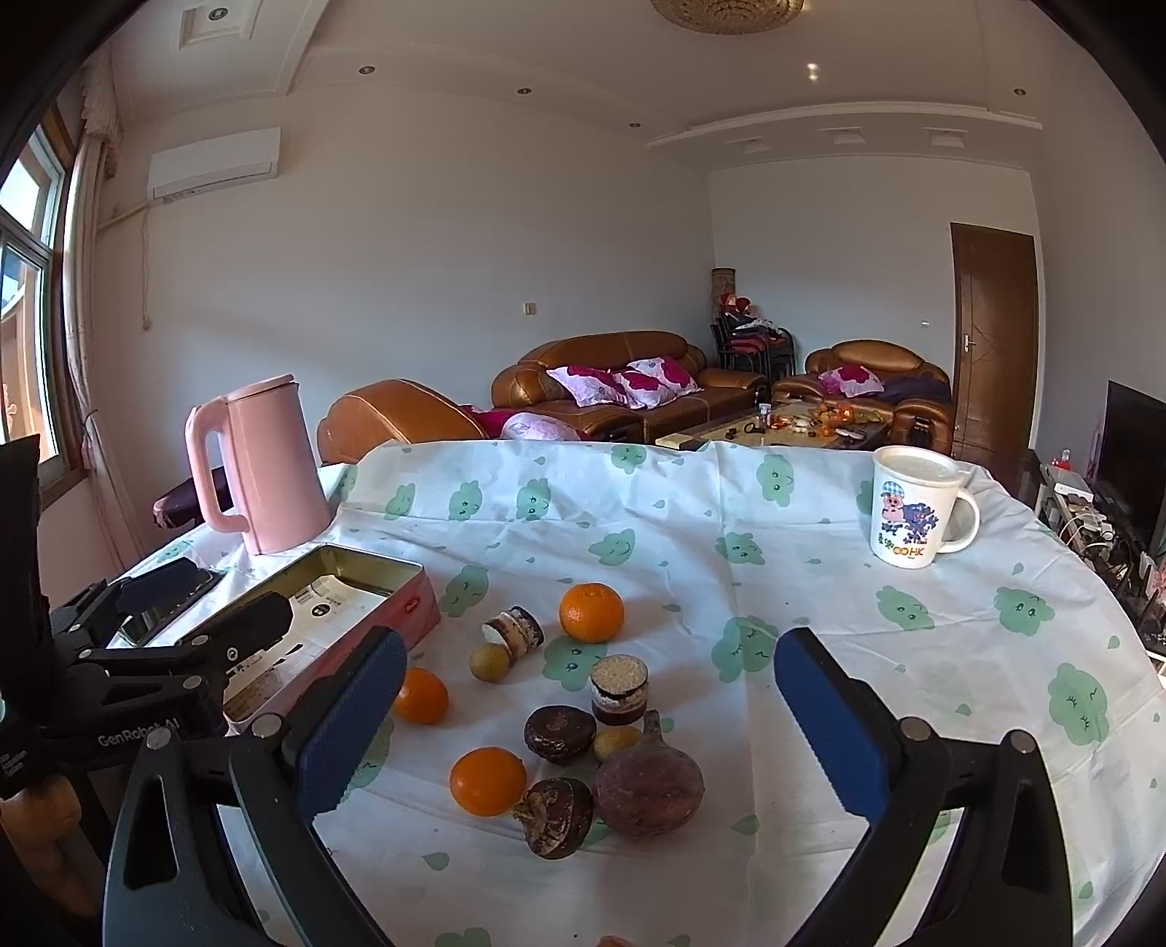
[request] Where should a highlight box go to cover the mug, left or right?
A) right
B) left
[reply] A
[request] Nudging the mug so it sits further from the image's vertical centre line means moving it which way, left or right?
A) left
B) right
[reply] B
